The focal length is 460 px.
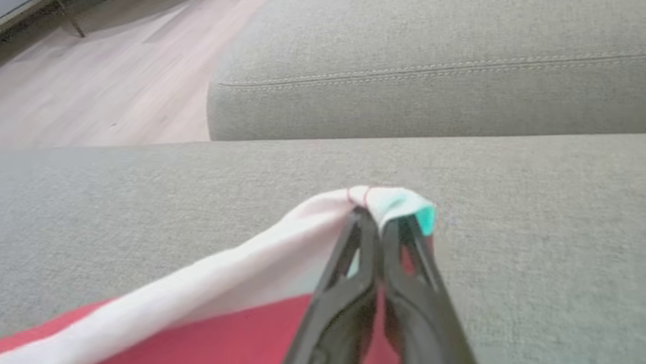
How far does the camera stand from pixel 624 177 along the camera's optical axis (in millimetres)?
214

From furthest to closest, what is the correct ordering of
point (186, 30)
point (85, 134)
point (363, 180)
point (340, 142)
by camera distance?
point (186, 30)
point (85, 134)
point (340, 142)
point (363, 180)

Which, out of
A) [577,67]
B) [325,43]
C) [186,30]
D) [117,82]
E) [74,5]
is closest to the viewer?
[577,67]

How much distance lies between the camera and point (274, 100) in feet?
1.648

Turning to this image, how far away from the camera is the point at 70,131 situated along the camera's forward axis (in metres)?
1.409

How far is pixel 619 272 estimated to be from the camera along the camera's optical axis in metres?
0.171

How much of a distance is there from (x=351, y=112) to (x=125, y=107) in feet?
3.734

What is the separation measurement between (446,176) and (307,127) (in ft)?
0.845

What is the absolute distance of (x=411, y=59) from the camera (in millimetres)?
436

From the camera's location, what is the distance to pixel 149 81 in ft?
4.973

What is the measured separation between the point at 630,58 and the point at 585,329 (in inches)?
11.83

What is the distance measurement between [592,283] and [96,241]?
27.4cm

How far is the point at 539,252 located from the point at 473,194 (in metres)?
0.052

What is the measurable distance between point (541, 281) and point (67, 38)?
245.9 cm

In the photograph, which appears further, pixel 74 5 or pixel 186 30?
pixel 74 5

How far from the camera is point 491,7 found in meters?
0.429

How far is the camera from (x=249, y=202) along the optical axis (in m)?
0.283

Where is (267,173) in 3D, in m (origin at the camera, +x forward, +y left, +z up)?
(0.307, 0.035, 0.006)

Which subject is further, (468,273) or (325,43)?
(325,43)

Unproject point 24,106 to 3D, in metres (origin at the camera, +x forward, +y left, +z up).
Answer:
(1.665, 1.001, 0.255)

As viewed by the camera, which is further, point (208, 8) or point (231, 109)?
point (208, 8)

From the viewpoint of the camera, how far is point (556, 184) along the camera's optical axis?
0.222 metres

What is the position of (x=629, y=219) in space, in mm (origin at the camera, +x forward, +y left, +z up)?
(190, -135, -17)
